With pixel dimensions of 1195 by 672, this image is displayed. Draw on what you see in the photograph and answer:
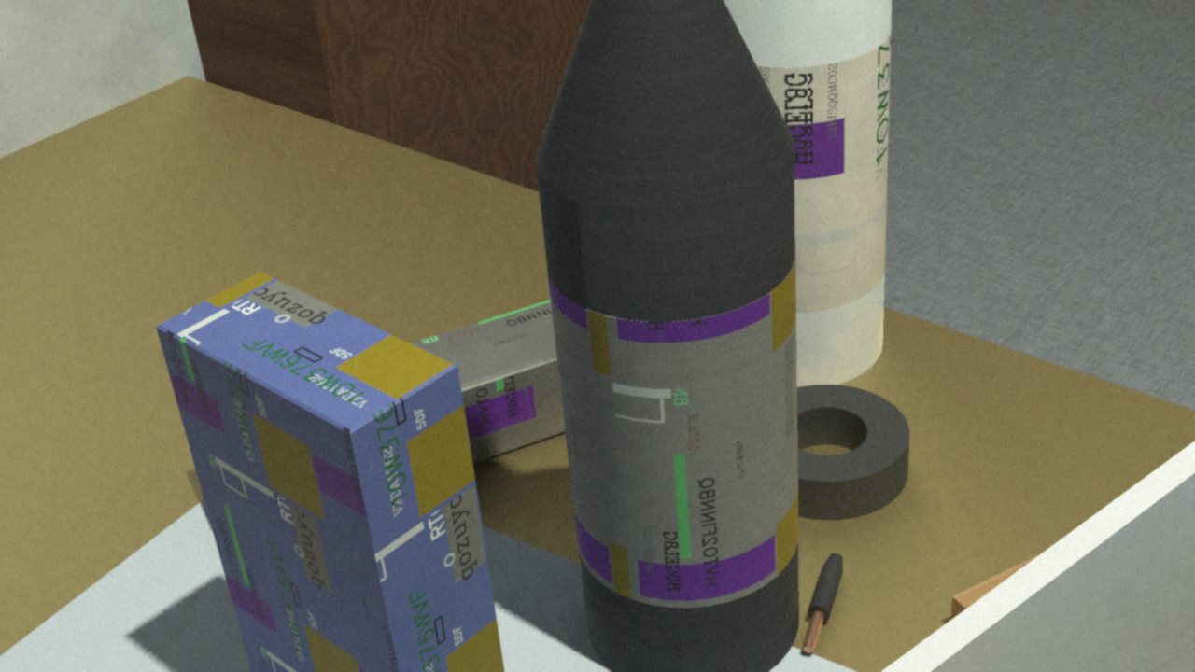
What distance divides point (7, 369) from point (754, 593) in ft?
1.340

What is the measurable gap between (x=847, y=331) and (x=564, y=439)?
12.9cm

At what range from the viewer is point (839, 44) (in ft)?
1.917

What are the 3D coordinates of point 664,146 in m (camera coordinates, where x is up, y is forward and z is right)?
(0.051, 0.418, 0.018)

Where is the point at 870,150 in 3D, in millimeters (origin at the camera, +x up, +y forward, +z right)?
(74, 618, 109)

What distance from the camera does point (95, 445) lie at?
26.55 inches

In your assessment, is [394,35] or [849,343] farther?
[394,35]

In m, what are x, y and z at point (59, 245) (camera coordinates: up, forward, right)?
(0.049, 0.835, -0.291)

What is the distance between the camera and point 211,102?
3.227 ft

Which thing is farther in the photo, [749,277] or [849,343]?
[849,343]

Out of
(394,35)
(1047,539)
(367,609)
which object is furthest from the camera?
(394,35)

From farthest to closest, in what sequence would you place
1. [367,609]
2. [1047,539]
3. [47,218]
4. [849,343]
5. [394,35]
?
[394,35] > [47,218] > [849,343] > [1047,539] > [367,609]

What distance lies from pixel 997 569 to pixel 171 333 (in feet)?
1.004

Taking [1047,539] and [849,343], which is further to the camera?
[849,343]

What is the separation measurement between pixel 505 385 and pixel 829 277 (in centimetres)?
14.1

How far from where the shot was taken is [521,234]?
804 mm

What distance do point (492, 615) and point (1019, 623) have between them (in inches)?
7.86

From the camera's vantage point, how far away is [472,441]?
24.95 inches

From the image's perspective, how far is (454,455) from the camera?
0.431 m

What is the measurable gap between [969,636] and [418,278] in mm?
509

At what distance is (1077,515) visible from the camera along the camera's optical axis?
1.919 ft

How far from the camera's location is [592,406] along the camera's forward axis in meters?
0.470

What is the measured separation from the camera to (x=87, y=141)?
37.31 inches
